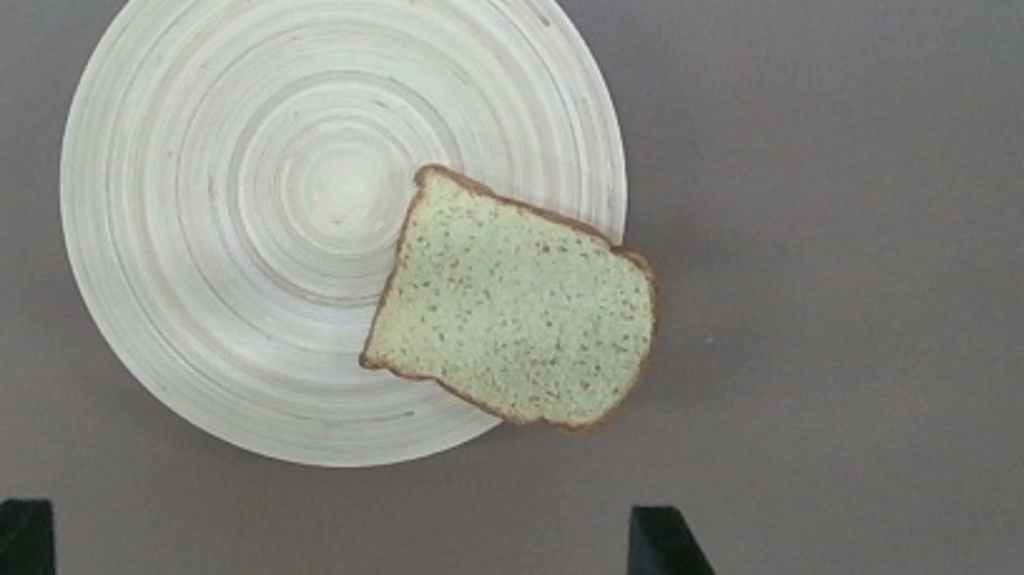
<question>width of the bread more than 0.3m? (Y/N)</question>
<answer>N</answer>
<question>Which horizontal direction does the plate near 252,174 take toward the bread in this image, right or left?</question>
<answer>right</answer>
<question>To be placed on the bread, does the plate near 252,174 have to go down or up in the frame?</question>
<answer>down</answer>
